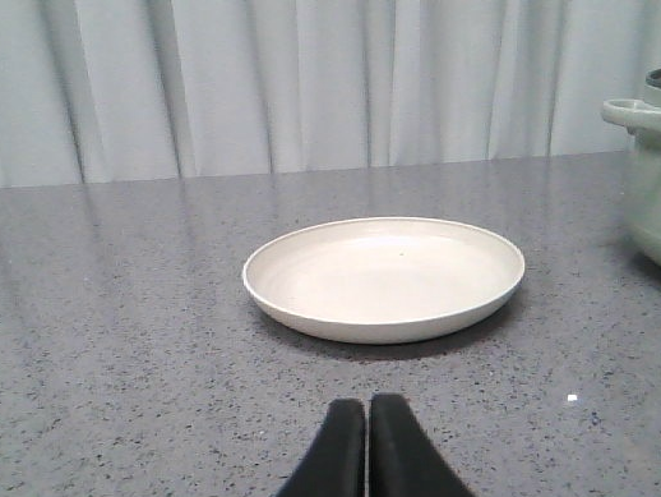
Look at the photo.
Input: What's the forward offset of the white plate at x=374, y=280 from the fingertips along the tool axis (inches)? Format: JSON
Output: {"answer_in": 13.3}
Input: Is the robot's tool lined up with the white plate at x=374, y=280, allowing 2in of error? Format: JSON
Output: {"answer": false}
